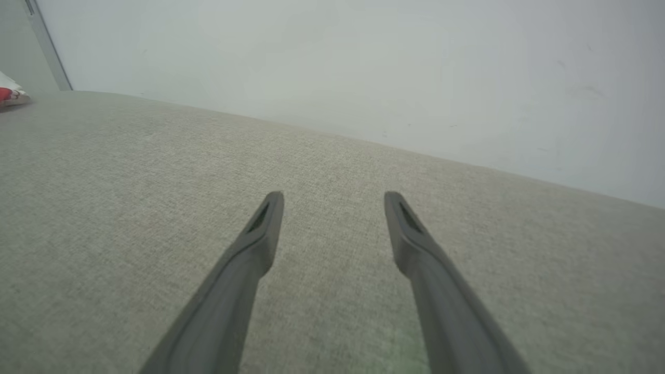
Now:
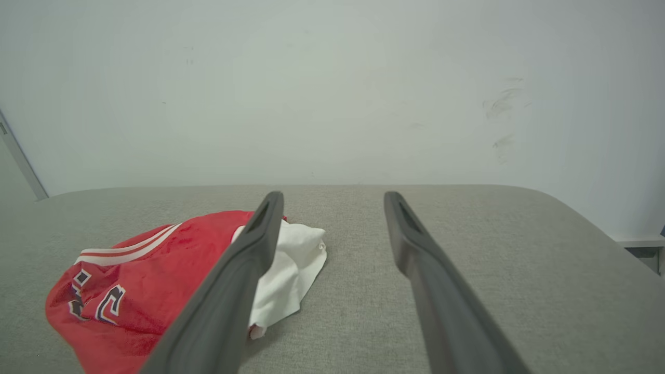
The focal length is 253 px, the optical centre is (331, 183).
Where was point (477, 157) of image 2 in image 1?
out of view
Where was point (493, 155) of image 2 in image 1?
out of view
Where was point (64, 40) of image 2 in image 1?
out of view
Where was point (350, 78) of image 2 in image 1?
out of view
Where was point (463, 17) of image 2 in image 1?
out of view
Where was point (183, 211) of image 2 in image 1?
[176, 144]
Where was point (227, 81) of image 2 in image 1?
out of view
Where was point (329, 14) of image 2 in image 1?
out of view
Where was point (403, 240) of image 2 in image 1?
on the gripper
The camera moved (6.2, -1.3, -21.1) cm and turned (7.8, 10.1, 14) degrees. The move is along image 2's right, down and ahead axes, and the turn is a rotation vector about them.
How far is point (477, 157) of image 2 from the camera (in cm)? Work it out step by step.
Match in image 1: out of view, so can't triangulate
Depth by eye ≈ 62.5 cm
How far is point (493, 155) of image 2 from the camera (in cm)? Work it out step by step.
Match in image 1: out of view, so can't triangulate
Depth by eye ≈ 61.8 cm
